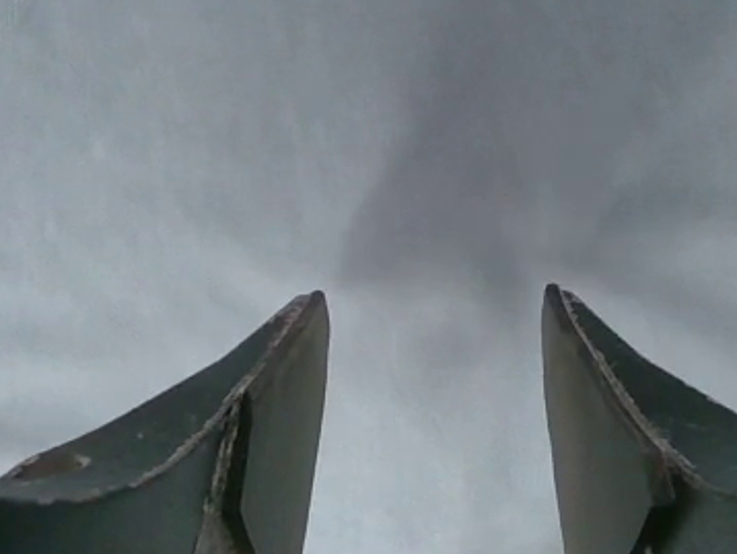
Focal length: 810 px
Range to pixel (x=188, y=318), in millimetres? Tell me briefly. Maybe 184mm.
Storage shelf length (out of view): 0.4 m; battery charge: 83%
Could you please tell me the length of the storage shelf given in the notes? The storage shelf is 0.4 m long.
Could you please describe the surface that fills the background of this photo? It is a pale, greyish surface with soft shadows across it.
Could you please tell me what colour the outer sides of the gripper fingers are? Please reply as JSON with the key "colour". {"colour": "dark green-grey"}
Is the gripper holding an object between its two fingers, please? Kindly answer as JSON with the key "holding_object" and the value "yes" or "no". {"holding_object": "no"}
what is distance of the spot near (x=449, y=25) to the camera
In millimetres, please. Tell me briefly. Maybe 139mm.
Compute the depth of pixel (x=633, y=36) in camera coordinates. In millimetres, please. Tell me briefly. Looks like 134mm.
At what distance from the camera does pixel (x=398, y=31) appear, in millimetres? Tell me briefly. Estimated at 141mm.
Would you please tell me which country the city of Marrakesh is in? Morocco
